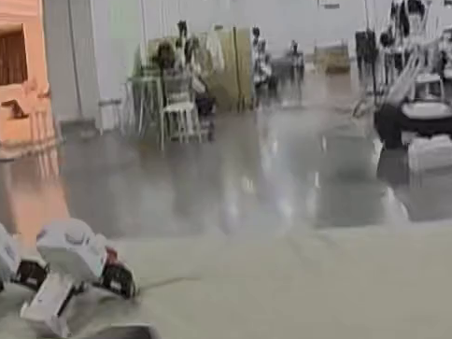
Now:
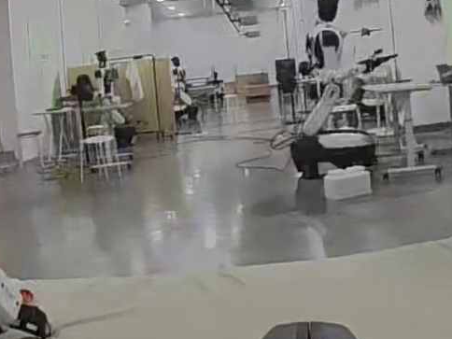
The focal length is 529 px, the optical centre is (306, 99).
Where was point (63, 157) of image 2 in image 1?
[143, 125]
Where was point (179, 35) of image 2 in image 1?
[259, 6]
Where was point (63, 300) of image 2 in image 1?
[147, 260]
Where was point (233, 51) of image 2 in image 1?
[313, 23]
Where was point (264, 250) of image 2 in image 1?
[346, 218]
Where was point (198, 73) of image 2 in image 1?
[278, 44]
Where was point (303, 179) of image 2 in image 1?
[385, 149]
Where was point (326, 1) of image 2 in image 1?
out of view
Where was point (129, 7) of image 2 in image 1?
out of view
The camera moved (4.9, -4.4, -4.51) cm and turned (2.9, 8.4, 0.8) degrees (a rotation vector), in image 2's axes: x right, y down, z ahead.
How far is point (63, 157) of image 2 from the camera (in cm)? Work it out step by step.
Match in image 1: (143, 125)
Lens distortion: too large to triangulate
Depth: about 613.5 cm
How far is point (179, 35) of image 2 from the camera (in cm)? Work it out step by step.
Match in image 1: (259, 6)
Lens distortion: small
Without the rotation = (259, 6) rotated by (-2.9, -8.4, -0.8) degrees = (179, 33)
Shift in y = 33 - 35 = -2 px, too small to triangulate
Depth: about 764.0 cm
